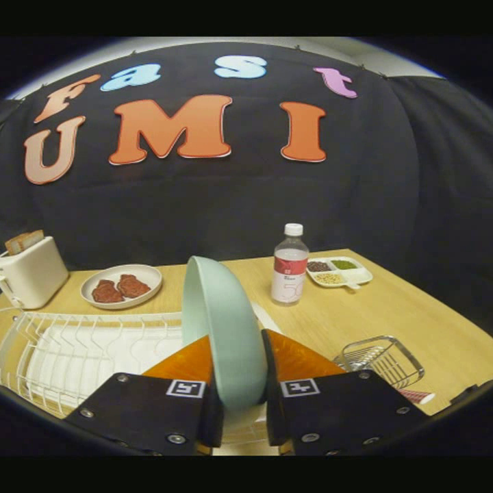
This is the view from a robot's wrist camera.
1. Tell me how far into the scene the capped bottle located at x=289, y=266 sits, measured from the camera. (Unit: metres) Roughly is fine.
0.38 metres
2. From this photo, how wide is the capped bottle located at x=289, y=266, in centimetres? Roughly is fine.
6 centimetres
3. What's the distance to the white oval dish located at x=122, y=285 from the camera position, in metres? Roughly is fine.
0.44 metres
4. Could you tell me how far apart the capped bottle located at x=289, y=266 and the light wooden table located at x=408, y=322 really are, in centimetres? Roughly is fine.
27 centimetres
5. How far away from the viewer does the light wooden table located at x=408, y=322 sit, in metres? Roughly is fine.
0.31 metres
